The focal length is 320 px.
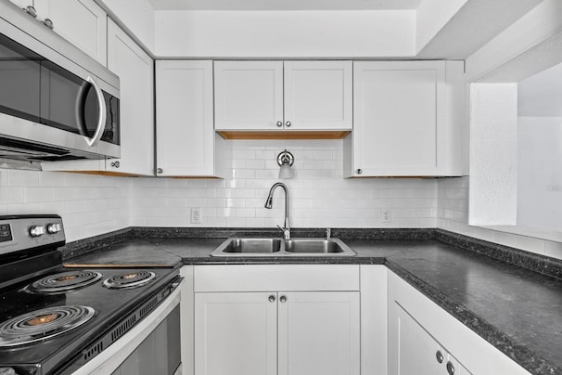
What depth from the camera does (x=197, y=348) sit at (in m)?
1.74

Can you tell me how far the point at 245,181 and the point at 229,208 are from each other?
0.23 meters

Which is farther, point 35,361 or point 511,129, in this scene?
point 511,129

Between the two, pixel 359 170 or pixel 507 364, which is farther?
pixel 359 170

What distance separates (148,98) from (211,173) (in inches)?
23.3

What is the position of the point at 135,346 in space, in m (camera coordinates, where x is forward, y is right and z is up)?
(1.08, -0.49, -0.53)

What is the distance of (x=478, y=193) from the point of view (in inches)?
75.7

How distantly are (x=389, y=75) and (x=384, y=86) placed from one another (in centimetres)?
8

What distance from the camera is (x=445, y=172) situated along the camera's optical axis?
202cm

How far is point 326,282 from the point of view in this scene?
1735 millimetres

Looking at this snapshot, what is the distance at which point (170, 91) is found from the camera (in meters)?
2.06

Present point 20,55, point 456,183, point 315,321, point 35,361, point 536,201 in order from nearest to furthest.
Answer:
point 35,361
point 20,55
point 315,321
point 456,183
point 536,201

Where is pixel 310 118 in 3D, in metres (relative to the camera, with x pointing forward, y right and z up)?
(2.04, 0.18, 0.44)

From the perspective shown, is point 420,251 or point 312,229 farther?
point 312,229

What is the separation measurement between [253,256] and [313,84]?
1.13 m

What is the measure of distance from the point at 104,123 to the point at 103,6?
697 millimetres

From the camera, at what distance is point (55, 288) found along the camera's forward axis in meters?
1.18

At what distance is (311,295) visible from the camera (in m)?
1.73

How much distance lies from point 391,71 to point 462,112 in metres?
0.50

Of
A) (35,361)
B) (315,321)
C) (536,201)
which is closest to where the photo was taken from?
(35,361)

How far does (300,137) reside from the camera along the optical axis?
2.32m

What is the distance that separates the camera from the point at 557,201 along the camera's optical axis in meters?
3.15

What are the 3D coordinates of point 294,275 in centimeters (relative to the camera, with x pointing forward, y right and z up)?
(174, 7, -47)
